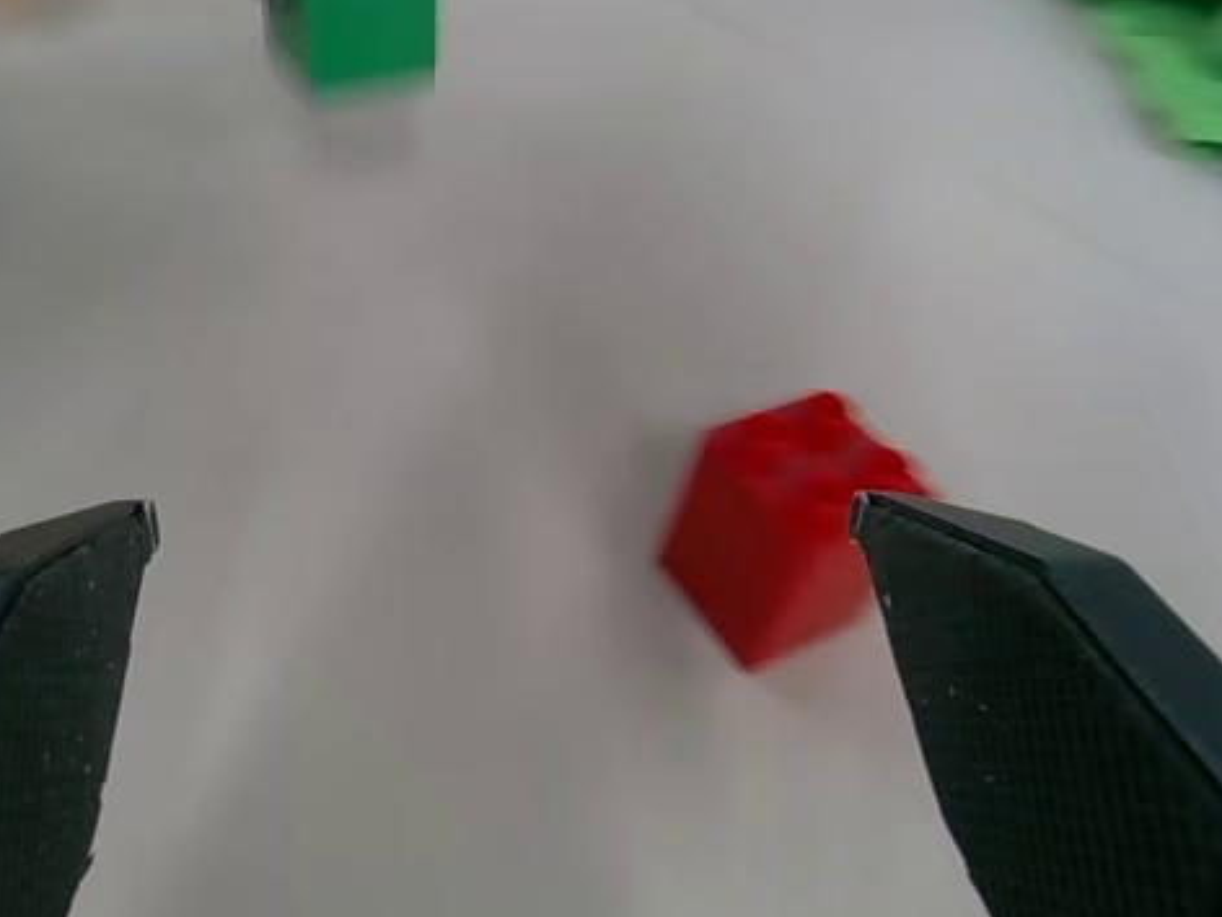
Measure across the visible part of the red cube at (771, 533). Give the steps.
Physical span ≈ 4.6 cm
Endpoints: (697, 608), (870, 436)
Apparent span = √((870 − 697)² + (608 − 436)²) = 244 px
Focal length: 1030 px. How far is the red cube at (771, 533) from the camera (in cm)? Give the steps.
Depth = focal length × physical span / apparent span = 1030 × 4.6 / 244 = 19.4 cm
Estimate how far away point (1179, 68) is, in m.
0.41
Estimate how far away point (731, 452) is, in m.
0.18
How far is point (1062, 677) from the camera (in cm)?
6.9
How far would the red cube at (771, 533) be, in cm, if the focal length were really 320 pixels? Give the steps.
Depth = focal length × physical span / apparent span = 320 × 4.6 / 244 = 6.0 cm
